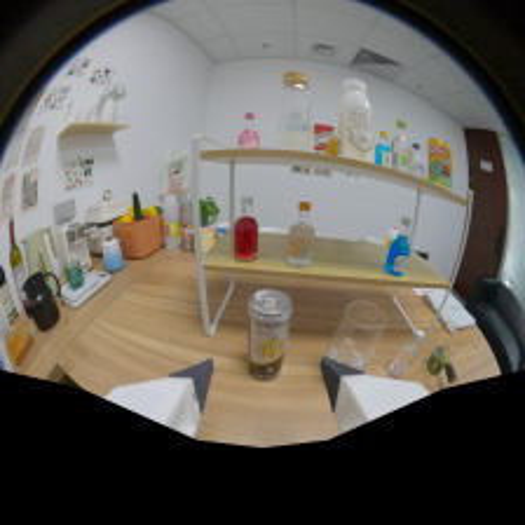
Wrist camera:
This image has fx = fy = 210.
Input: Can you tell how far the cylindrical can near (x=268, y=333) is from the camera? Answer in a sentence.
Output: Along the camera's viewing axis, the cylindrical can near (x=268, y=333) is 23.9 cm out.
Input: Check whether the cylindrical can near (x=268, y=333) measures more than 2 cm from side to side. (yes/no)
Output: Yes.
